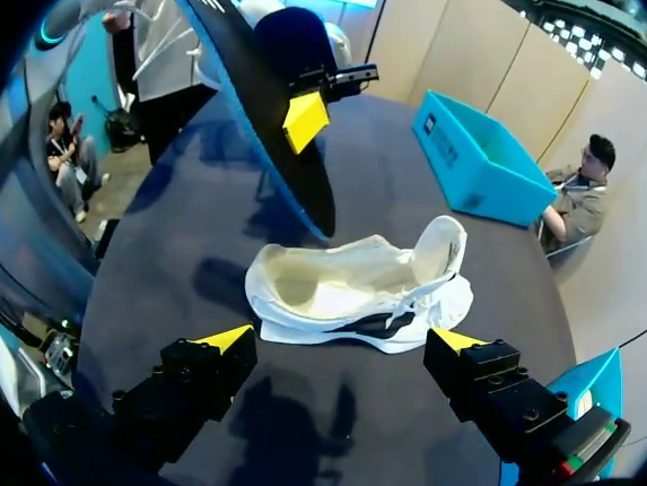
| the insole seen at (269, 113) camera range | 0.108 meters |
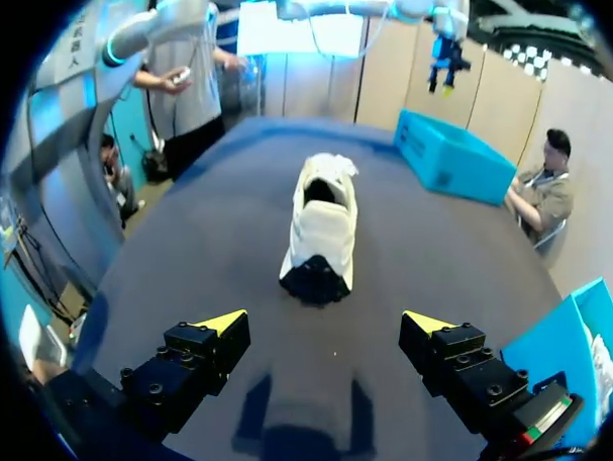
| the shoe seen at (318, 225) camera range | 0.189 meters |
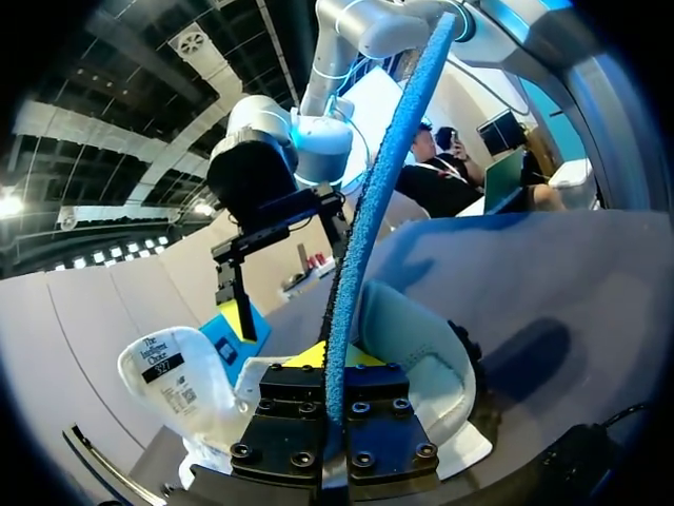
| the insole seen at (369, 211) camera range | 0.058 meters |
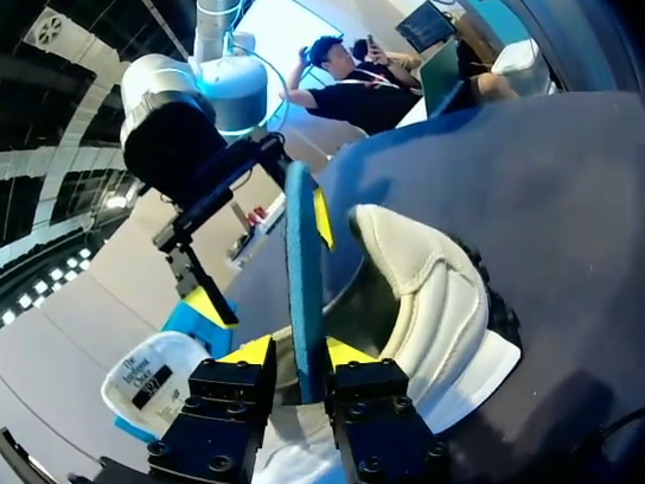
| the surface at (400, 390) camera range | 0.072 meters |
